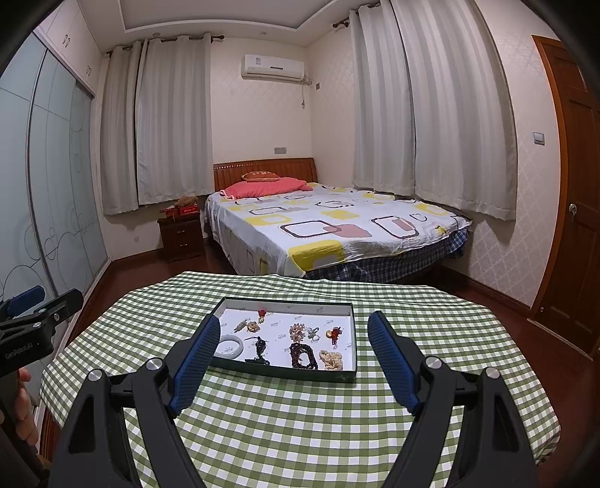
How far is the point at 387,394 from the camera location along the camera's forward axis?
316 millimetres

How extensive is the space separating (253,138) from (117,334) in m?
2.714

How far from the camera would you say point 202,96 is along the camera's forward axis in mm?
1971

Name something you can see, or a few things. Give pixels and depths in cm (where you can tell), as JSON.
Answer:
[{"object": "pale jade bangle", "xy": [230, 347]}, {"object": "red charm", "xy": [333, 333], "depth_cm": 47.2}, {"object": "wooden door", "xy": [574, 188]}, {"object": "dark bead bracelet", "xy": [302, 356]}]

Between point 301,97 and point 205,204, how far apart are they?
1960 mm

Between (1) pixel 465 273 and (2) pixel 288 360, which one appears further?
(1) pixel 465 273

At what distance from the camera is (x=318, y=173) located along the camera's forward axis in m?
2.981

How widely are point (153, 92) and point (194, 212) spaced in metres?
1.523

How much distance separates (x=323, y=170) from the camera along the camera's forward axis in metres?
2.881

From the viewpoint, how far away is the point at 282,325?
1.702ft

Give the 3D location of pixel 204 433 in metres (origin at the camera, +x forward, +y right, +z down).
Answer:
(0.259, -0.136, 0.272)

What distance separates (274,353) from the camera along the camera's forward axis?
433 mm

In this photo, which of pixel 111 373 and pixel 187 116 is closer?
pixel 111 373

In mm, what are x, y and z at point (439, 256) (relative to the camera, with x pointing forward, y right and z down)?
(1218, 916, -5)

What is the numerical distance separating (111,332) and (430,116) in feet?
7.127

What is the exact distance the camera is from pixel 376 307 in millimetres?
546

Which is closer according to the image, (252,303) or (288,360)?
(288,360)

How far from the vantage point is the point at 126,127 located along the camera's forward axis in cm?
169.7
